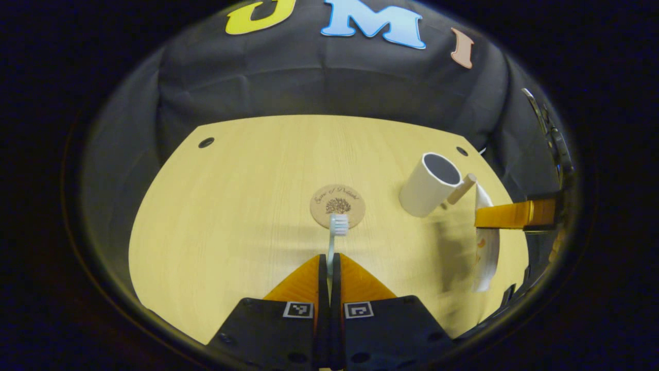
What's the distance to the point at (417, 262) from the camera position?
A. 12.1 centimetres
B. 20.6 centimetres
B
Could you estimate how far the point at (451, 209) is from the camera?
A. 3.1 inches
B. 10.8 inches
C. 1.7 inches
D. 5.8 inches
B
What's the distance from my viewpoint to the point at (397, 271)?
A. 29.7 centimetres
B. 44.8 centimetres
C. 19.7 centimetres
C
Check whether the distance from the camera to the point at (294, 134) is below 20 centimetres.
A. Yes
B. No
B
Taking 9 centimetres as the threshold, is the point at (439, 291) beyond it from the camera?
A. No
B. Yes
B
